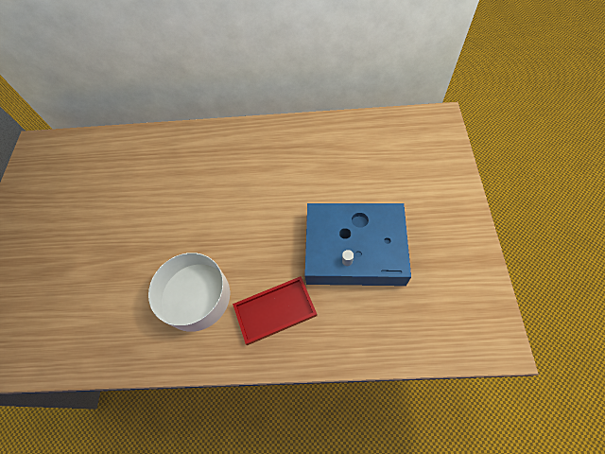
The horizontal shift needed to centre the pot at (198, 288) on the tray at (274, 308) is 0.170 m.
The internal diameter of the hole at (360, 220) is 0.035 m.
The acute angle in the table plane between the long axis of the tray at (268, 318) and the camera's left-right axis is 22 degrees.
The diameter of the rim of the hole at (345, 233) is 0.024 m.
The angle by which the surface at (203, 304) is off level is 0 degrees.
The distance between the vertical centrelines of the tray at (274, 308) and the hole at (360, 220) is 0.247 m.
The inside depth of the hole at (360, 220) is 0.016 m.
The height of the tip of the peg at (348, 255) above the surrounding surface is 0.030 m.
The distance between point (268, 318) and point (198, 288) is 0.164 m.
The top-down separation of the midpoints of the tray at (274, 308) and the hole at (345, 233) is 0.203 m.
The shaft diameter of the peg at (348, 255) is 0.021 m.
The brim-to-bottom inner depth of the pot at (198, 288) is 0.057 m.
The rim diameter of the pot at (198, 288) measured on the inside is 0.143 m.
